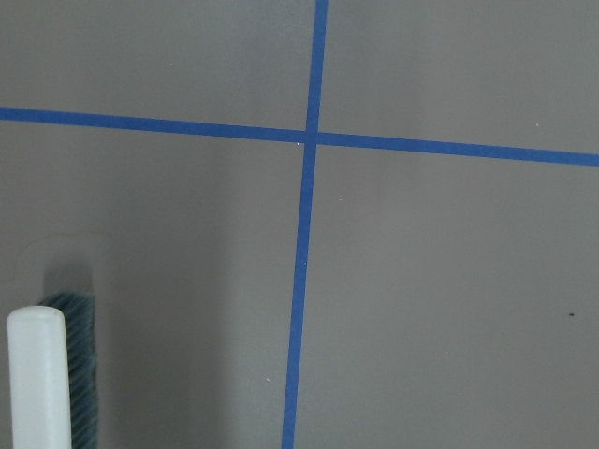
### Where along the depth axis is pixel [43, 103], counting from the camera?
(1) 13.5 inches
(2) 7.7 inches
(1) 13.5 inches

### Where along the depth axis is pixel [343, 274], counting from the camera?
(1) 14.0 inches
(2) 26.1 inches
(1) 14.0 inches

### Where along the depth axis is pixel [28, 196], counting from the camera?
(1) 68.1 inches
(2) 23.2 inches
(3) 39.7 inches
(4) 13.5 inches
(4) 13.5 inches

